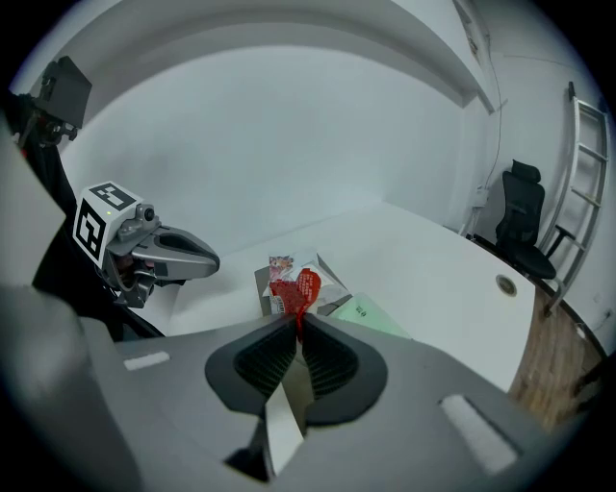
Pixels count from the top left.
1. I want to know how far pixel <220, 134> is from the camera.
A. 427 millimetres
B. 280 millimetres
B. 280 millimetres
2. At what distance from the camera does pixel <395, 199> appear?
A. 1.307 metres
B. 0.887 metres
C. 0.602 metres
C. 0.602 metres
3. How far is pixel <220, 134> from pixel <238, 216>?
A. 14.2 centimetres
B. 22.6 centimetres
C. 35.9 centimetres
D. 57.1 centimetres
B. 22.6 centimetres
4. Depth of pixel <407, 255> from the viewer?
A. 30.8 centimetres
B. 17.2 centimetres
A. 30.8 centimetres
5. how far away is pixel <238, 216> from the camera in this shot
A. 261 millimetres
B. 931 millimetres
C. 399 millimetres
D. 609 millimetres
C. 399 millimetres
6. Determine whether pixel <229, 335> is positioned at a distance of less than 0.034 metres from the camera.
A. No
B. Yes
A. No
